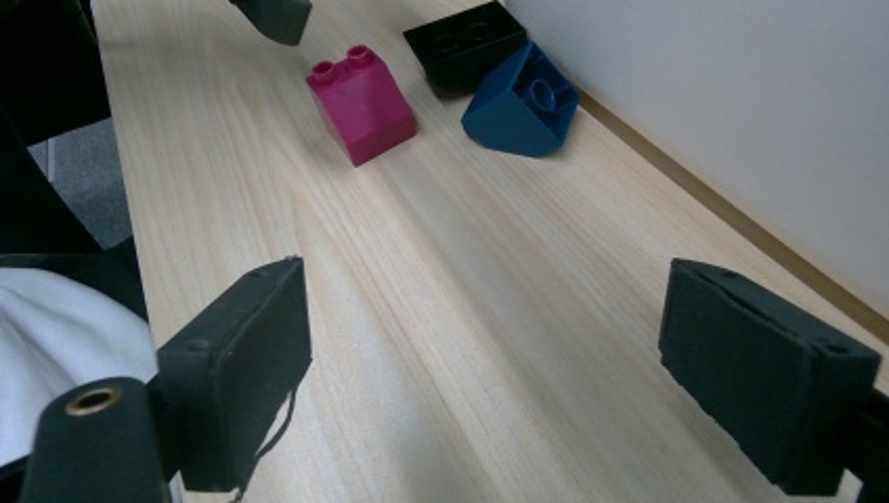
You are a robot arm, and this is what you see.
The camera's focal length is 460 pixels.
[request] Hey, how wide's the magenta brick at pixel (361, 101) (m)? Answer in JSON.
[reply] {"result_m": 0.031}
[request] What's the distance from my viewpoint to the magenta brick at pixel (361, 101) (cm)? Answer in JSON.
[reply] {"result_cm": 18.7}
